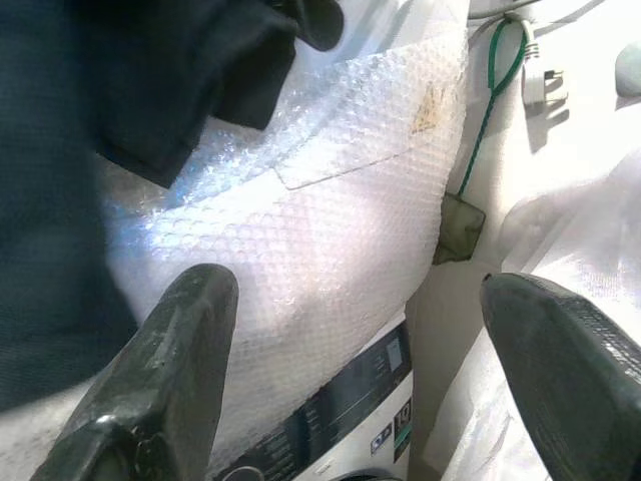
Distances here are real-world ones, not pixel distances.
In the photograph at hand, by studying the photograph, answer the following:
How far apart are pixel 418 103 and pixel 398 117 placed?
2.9 cm

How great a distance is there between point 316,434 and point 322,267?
23.1cm

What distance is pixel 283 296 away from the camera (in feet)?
0.95

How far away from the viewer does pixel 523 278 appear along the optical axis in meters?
0.09

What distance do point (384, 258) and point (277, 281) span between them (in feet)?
0.41

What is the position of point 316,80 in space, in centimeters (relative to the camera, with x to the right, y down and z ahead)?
(-0.3, -11.6, 28.2)

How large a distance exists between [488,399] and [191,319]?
1.592ft

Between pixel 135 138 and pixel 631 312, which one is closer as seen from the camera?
pixel 135 138

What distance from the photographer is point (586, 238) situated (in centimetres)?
38.1

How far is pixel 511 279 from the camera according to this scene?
9.1cm

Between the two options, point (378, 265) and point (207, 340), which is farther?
point (378, 265)

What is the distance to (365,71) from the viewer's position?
29.3 cm

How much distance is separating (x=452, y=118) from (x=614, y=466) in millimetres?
365

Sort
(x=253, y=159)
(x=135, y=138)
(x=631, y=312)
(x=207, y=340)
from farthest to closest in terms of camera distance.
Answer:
(x=631, y=312) > (x=253, y=159) > (x=135, y=138) > (x=207, y=340)

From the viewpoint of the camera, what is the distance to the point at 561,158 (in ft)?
1.40

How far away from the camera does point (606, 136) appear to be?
1.272 ft

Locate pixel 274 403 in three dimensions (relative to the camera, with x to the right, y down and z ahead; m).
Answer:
(-0.039, 0.134, 0.344)

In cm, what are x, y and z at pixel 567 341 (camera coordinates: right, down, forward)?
(4.3, 1.7, 7.0)

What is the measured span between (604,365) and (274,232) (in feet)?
0.73

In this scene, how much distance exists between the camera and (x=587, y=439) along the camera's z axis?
0.213ft

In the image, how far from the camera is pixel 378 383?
504 mm

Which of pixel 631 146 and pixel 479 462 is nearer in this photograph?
pixel 631 146

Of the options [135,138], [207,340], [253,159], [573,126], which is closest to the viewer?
[207,340]
